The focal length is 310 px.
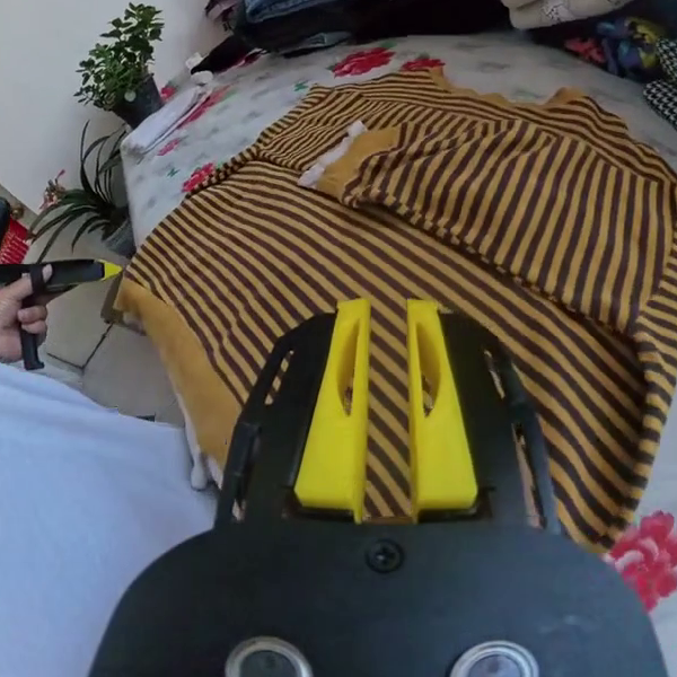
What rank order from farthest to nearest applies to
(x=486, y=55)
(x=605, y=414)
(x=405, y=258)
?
1. (x=486, y=55)
2. (x=405, y=258)
3. (x=605, y=414)

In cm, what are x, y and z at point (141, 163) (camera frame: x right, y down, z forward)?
(-64.1, -53.1, 79.9)

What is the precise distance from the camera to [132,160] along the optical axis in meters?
0.866

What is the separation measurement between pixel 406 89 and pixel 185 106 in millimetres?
819

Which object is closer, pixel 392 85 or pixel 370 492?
pixel 370 492

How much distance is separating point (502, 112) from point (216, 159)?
1.790 ft

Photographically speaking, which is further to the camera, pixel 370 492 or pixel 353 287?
pixel 353 287

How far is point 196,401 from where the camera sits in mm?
314

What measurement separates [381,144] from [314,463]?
1.280ft

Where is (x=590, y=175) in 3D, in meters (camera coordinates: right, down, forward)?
(0.256, -0.163, 0.228)

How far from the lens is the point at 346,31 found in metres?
0.600

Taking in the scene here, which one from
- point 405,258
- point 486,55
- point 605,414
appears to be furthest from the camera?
point 486,55

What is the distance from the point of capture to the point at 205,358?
328mm

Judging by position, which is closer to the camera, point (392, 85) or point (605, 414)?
point (605, 414)

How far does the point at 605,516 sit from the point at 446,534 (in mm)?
218

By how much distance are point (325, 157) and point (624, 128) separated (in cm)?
39.5

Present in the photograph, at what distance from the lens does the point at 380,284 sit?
284mm

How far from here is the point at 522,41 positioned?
0.390 metres

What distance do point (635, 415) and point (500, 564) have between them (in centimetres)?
22.9

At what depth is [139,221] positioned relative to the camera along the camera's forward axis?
60.5cm

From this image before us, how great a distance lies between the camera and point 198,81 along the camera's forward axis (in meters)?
0.961

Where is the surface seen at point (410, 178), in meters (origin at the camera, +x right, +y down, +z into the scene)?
(0.071, -0.162, 0.288)

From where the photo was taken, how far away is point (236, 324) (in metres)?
0.329
